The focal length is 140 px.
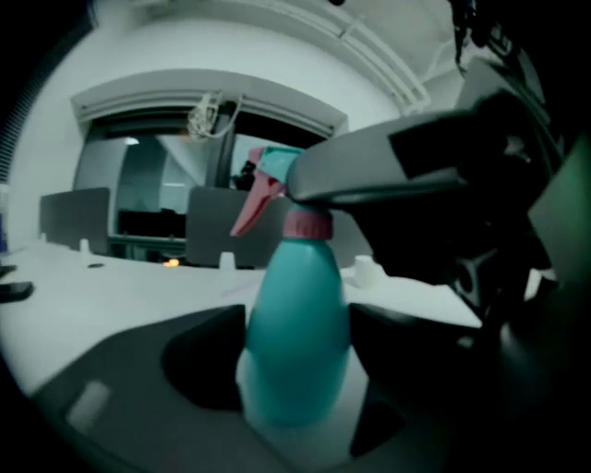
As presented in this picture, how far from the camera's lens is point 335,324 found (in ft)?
0.214

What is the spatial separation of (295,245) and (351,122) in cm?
114.0

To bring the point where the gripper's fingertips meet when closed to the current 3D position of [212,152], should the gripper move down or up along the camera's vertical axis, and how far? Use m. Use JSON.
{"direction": "up", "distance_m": 0.536}

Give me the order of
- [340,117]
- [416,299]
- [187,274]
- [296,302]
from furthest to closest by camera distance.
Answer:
1. [340,117]
2. [187,274]
3. [416,299]
4. [296,302]

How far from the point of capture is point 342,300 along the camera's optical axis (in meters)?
0.072

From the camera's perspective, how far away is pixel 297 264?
6.9 cm

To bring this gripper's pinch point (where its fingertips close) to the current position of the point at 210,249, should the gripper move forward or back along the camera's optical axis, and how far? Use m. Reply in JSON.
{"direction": "forward", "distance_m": 0.270}

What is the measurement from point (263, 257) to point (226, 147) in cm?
74.5

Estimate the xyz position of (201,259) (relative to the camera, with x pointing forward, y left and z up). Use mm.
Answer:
(373, 287, -70)

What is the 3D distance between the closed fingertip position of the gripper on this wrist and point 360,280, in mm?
293

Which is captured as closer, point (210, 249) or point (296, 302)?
point (296, 302)

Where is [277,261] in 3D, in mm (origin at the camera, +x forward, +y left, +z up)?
(75, 10, -14)

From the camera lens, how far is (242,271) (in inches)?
16.20

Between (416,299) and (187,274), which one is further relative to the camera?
(187,274)

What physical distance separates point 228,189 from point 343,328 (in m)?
0.439

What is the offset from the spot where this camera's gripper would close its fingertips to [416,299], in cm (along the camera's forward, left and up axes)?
(14.5, -27.8, -9.9)

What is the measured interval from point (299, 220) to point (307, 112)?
1.111 m

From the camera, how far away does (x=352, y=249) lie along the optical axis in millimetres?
565

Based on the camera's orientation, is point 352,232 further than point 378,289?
Yes

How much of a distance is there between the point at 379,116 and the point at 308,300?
164.8cm

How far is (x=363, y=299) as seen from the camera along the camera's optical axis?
0.273 meters

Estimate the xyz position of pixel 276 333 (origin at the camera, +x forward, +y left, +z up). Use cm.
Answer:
(7.2, 1.2, -5.7)

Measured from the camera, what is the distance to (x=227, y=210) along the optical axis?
1.281 ft

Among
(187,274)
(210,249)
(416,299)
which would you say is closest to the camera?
(416,299)

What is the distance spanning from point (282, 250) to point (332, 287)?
3.4 centimetres

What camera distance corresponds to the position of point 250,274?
390mm

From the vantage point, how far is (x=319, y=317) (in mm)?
62
